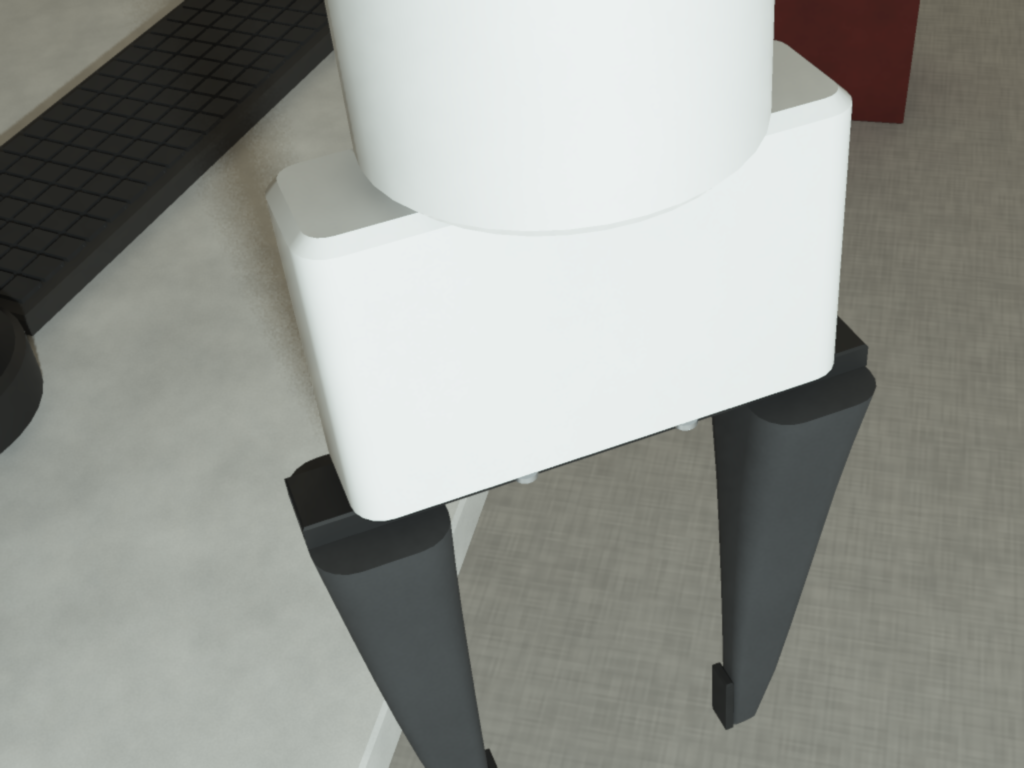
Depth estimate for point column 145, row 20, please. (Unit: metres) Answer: 0.973 metres
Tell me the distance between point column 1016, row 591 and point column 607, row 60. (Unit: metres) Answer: 1.241 metres
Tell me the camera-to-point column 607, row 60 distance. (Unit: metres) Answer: 0.187 metres
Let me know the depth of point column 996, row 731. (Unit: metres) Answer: 1.198 metres
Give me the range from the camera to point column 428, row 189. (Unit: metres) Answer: 0.206 metres
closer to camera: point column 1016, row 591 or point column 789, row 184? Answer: Point column 789, row 184
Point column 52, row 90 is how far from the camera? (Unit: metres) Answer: 0.909 metres
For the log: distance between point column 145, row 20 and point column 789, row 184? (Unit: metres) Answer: 0.831 metres
